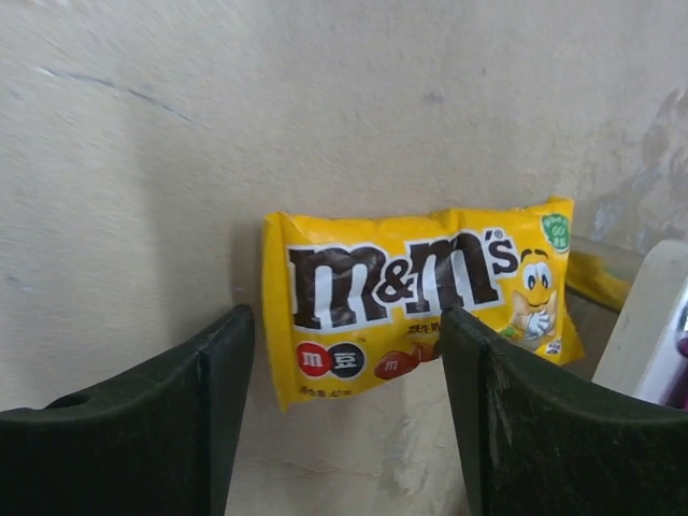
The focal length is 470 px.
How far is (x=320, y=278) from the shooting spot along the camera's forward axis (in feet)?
0.453

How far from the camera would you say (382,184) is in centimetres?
16.0

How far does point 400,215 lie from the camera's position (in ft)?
0.546

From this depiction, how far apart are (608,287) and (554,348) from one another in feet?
0.098

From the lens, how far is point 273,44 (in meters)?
0.133

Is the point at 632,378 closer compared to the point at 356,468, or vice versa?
the point at 632,378

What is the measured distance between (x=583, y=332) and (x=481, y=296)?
6.2 cm

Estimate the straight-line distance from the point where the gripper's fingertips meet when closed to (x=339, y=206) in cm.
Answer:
3.5

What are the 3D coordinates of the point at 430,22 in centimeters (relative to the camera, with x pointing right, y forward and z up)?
(2.8, 15.0, 7.6)

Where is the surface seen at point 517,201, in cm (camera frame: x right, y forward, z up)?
(7.0, 18.6, 2.3)

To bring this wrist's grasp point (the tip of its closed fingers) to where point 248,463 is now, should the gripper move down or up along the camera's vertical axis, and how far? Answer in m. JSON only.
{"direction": "down", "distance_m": 0.059}

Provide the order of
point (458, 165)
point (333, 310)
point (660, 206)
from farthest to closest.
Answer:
point (660, 206), point (458, 165), point (333, 310)

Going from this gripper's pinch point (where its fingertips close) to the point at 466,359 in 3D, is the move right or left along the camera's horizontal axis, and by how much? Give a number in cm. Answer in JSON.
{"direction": "right", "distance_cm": 2.9}

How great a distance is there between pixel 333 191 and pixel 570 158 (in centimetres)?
10.5

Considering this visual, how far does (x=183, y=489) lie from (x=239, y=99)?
0.100 m

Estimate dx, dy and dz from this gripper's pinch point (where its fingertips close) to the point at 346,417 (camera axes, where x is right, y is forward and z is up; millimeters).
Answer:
(0, 34, -46)

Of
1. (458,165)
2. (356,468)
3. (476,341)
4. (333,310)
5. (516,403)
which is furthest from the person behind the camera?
(356,468)

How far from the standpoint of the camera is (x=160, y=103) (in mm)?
127

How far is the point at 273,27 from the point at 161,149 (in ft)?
0.152

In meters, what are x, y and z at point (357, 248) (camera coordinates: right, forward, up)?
(0.004, 0.142, 0.003)

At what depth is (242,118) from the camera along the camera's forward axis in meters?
0.136

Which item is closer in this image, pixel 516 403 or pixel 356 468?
pixel 516 403

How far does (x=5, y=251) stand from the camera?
12.2 centimetres

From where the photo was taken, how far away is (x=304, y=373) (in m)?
0.148

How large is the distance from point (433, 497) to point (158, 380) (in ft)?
0.588

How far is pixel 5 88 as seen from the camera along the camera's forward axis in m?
0.113

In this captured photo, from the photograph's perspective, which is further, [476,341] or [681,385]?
[681,385]
